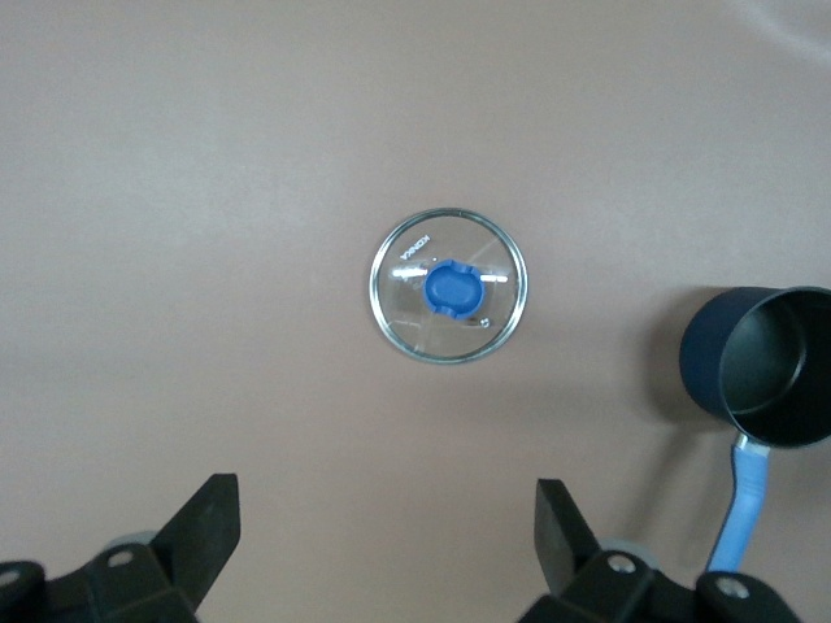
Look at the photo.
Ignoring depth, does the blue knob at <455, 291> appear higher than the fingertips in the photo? Yep
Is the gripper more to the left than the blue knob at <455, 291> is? Yep
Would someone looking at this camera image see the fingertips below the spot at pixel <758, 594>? Nope
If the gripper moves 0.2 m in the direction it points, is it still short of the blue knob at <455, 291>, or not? Yep
